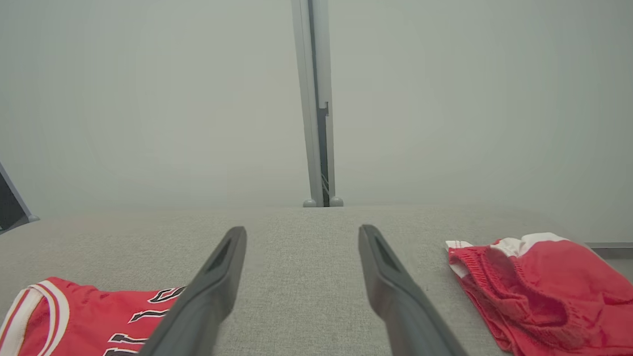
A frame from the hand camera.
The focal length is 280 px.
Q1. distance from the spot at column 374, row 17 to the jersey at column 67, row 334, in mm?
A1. 736

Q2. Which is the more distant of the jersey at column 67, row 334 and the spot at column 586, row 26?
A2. spot at column 586, row 26

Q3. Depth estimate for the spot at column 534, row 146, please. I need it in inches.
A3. 27.9

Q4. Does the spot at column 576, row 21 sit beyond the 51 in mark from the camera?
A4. No.

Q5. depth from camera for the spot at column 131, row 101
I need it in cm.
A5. 72.8

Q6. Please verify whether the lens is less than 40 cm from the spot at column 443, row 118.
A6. No.

